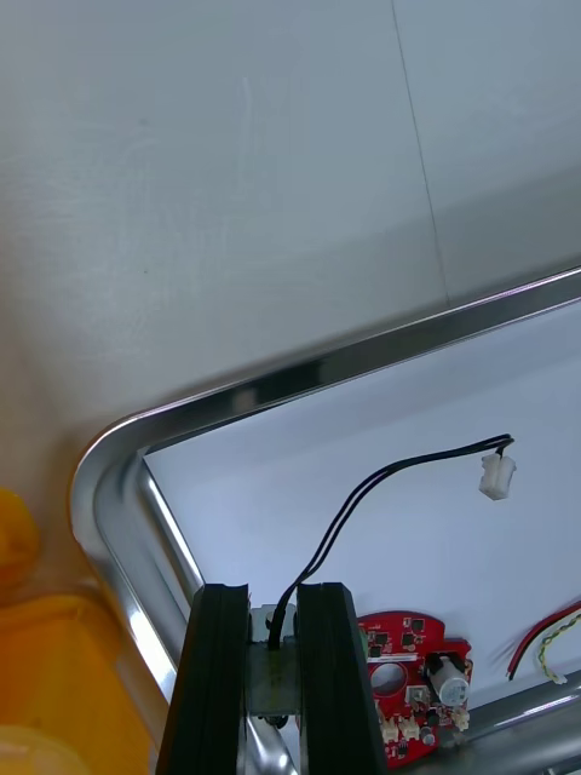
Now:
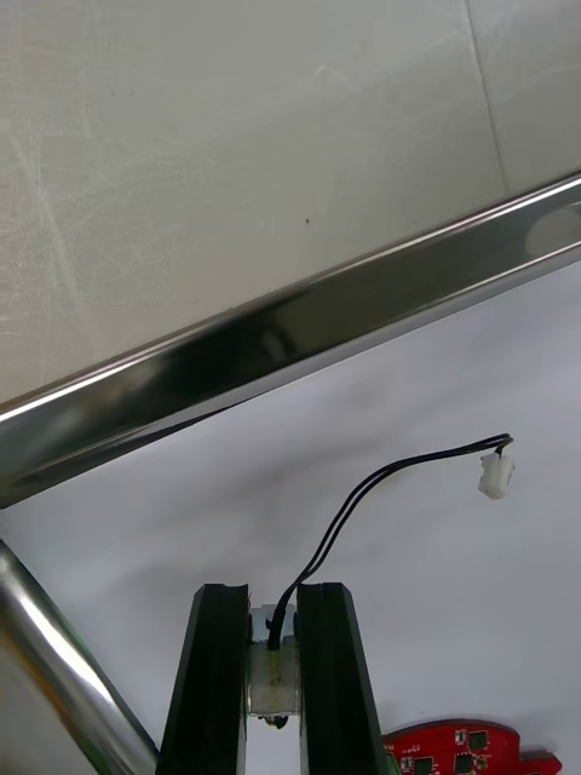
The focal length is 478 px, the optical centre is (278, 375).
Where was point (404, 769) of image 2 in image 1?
[369, 639]
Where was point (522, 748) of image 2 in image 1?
[446, 634]
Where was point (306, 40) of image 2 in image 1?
[338, 212]
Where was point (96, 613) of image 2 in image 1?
[192, 521]
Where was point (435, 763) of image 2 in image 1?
[389, 637]
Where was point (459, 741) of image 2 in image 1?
[405, 625]
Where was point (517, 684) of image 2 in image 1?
[444, 590]
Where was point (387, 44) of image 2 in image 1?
[381, 215]
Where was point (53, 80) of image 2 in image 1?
[205, 228]
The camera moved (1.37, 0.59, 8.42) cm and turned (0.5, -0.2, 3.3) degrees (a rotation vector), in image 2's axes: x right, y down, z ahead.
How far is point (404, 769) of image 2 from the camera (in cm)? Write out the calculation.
Match in image 1: (369, 639)
Lens distortion: too large to triangulate
Depth ≈ 14.7 cm
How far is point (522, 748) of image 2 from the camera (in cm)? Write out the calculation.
Match in image 1: (446, 634)
Lens distortion: small
Without the rotation = (446, 634) rotated by (-0.5, 0.2, -3.3) degrees = (464, 630)
Disparity in y = 630 - 748 = -118 px
Pixels from centre = 630 - 375 = 255 px
Depth = (focal length * move down - pixels from centre * move ahead) / disparity = (478 * 0.59 - 255 * 8.42) / (-118) = (282.02 - 2147.1) / (-118) = -1865.08 / (-118) = 15.8 cm
